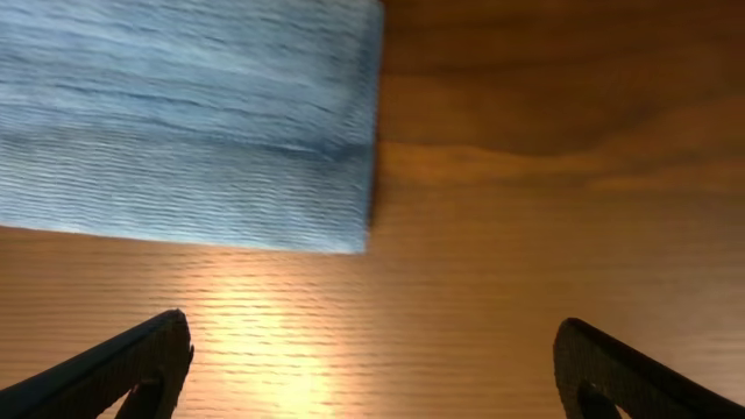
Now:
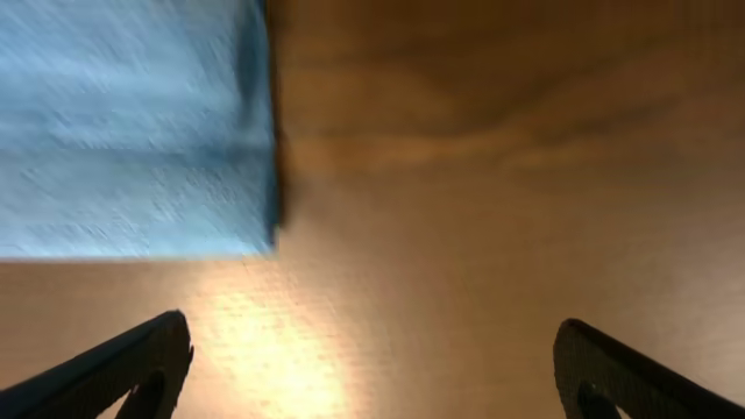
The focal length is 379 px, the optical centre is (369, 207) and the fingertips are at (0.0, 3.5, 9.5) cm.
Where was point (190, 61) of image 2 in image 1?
[316, 59]
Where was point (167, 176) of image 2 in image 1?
[271, 168]
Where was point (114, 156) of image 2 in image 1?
[220, 145]
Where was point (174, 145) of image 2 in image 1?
[280, 138]
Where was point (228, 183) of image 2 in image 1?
[332, 179]
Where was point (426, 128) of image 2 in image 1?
[518, 145]
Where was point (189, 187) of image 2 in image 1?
[291, 181]
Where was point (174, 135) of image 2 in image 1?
[280, 129]
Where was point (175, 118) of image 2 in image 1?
[284, 112]
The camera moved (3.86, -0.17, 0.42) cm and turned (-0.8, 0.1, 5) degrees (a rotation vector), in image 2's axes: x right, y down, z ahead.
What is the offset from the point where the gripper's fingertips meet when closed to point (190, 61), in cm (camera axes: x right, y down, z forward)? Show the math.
Match in image 1: (316, 59)
Lens distortion: small
Without the rotation = (316, 59) rotated by (0.8, -0.1, -5) degrees = (302, 58)
Shift in x = 302 - 190 = 112 px
Pixels from centre = 302 - 369 = -67 px
Depth = (focal length * move right - pixels from centre * move ahead) / shift = (379 * 3.86 - (-67) * 0.42) / 112 = (1462.94 - (-28.14)) / 112 = 1491.08 / 112 = 13.3 cm
Right of the camera = (x - centre x) * depth / focal length = (190 - 369) * 13.3 / 379 = -6.3 cm
Down from the camera = (y - centre y) * depth / focal length = (61 - 207) * 13.3 / 379 = -5.1 cm
From the fingertips = (right, down, depth) - fingertips = (-6.3, -5.1, 13.3) - (0.0, 3.5, 9.5) = (-6.3, -8.6, 3.8) cm
Between the fingers? no
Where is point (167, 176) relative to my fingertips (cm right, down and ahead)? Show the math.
Match in image 1: (271, 168)
Lens distortion: small
Without the rotation = (271, 168) rotated by (0.8, -0.1, -5) degrees = (267, 171)
Shift in x = 267 - 167 = 100 px
Pixels from centre = 267 - 369 = -102 px
Depth = (focal length * move right - pixels from centre * move ahead) / shift = (379 * 3.86 - (-102) * 0.42) / 100 = (1462.94 - (-42.84)) / 100 = 1505.78 / 100 = 15.1 cm
Right of the camera = (x - centre x) * depth / focal length = (167 - 369) * 15.1 / 379 = -8.0 cm
Down from the camera = (y - centre y) * depth / focal length = (176 - 207) * 15.1 / 379 = -1.2 cm
From the fingertips = (right, down, depth) - fingertips = (-8.0, -1.2, 15.1) - (0.0, 3.5, 9.5) = (-8.0, -4.7, 5.6) cm
Between the fingers? no
